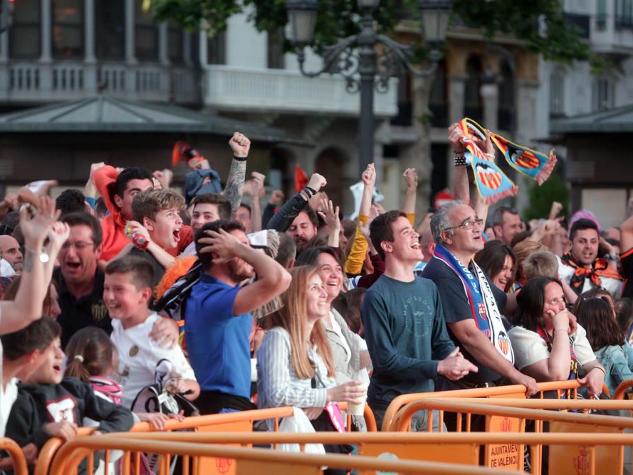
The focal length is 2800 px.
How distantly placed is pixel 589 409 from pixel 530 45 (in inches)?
1257

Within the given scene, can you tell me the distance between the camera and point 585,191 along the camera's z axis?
3097 cm

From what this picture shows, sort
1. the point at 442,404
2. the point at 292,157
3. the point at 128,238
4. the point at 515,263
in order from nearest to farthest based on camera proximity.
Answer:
the point at 442,404
the point at 128,238
the point at 515,263
the point at 292,157

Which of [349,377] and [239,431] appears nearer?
[239,431]

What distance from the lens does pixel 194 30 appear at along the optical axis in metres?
47.1

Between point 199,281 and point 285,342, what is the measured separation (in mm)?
642

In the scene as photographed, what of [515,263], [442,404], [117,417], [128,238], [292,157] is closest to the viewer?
[117,417]

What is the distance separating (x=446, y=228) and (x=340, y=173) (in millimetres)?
58375

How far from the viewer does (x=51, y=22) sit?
62815 mm

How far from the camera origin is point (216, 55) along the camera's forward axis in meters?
66.2

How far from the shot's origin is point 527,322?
52.7 ft

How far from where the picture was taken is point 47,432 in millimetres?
10167

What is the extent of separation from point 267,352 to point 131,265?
3.72 feet

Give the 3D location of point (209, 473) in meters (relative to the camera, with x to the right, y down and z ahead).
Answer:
(-0.41, 0.90, 10.64)

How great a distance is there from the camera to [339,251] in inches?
709

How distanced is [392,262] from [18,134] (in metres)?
13.4

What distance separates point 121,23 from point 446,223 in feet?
160

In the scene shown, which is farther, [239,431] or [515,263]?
[515,263]

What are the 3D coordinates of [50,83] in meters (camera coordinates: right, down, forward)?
(-5.92, -3.43, 62.38)

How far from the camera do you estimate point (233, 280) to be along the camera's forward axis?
12092 mm

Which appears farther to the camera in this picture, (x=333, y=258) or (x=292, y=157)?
(x=292, y=157)

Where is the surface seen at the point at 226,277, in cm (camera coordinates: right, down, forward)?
(-39, 17, 1206)

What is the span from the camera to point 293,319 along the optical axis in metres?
12.7
